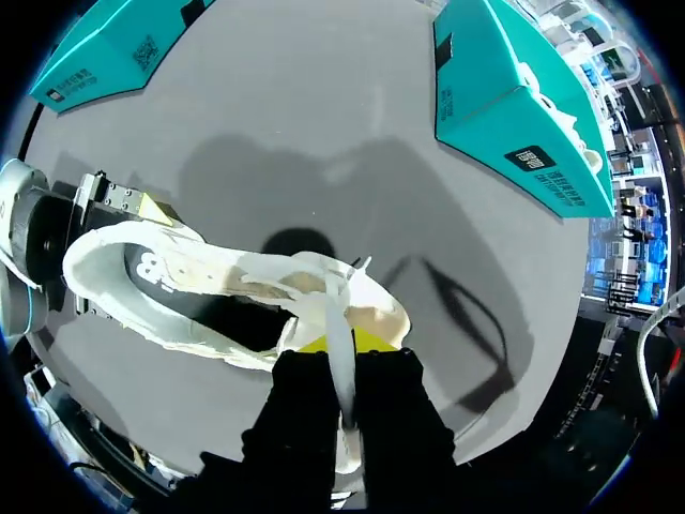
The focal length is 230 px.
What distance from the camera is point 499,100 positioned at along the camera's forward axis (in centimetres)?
13.3

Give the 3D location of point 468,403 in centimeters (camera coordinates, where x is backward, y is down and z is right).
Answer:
(-27.2, 26.1, 20.2)

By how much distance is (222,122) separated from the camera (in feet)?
0.612

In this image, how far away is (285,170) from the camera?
20.5 cm

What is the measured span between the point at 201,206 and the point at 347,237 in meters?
0.149

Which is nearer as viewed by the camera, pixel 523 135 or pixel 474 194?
pixel 523 135

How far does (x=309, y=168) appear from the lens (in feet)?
0.688

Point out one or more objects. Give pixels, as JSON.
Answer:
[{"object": "white tongue", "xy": [330, 312]}]

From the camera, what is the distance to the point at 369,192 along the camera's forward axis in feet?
0.733

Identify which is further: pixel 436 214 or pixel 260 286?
pixel 436 214

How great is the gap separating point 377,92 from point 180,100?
0.782ft

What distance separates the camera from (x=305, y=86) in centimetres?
20.4

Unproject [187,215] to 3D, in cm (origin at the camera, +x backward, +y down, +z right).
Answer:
(-18.4, -3.1, -15.9)

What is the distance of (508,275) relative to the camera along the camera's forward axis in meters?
0.274

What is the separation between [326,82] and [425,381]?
38.7 centimetres

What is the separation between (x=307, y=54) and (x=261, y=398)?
0.413 metres

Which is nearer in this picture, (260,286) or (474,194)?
(260,286)

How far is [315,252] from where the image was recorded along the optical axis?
21.4 centimetres
